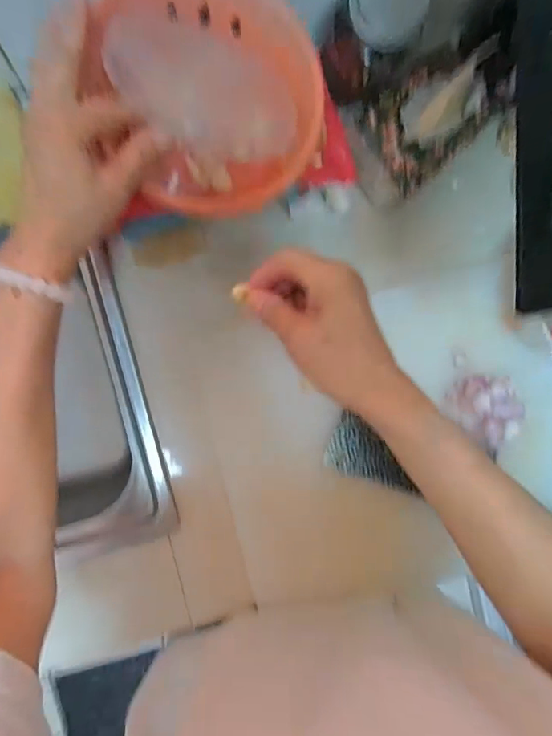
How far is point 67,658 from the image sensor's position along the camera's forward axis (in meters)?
0.403

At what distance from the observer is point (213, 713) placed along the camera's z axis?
1.095 ft

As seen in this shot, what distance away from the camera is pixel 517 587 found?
11.22 inches

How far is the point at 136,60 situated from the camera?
1.250 ft

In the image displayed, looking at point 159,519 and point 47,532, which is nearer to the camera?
point 47,532

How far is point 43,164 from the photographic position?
0.920 feet

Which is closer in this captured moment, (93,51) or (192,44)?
(93,51)

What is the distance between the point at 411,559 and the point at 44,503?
38.6 centimetres

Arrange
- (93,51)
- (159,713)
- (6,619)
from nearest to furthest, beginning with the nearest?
(6,619) → (93,51) → (159,713)

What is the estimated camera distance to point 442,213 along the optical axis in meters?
0.493

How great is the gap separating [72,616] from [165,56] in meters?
0.504

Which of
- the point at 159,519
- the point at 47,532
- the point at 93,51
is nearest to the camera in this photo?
the point at 47,532

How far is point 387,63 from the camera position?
45.8cm

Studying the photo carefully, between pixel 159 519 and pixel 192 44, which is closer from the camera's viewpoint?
pixel 192 44

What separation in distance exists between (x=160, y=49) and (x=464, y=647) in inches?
20.02

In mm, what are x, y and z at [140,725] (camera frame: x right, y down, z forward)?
(-113, 299, 357)

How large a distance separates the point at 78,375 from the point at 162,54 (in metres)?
0.372

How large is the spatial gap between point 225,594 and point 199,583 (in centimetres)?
2.8

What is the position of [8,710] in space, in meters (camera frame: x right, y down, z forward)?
(-0.122, 0.156, 0.191)

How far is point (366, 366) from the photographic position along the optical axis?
10.78 inches

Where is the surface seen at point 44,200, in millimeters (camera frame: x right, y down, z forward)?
(-144, -103, 284)

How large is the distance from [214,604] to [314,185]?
43.9 centimetres

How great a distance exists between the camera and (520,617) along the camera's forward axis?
28.8 centimetres
